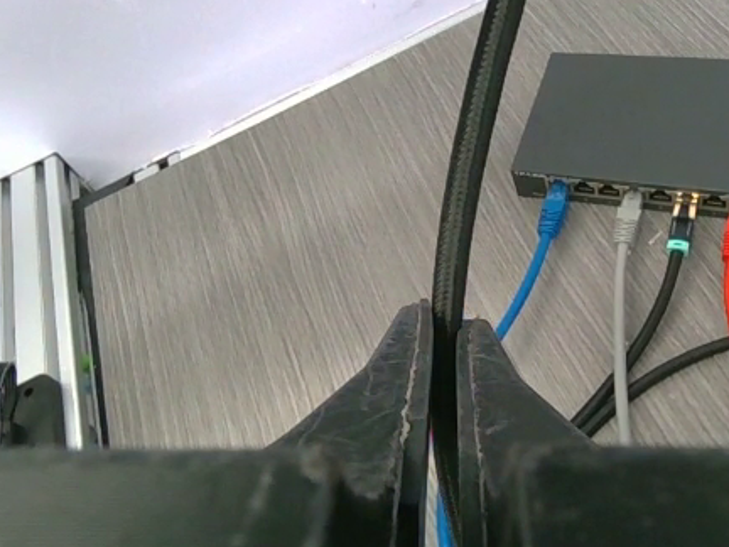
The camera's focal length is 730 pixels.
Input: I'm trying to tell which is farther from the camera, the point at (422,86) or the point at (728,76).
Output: The point at (422,86).
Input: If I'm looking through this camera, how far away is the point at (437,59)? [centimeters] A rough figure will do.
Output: 53 centimetres.
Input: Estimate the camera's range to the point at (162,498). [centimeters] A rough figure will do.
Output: 3 centimetres.
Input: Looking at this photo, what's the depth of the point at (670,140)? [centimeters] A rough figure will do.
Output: 39 centimetres.
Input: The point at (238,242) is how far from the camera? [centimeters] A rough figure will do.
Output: 50 centimetres.
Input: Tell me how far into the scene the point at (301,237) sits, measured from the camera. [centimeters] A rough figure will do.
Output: 48 centimetres.
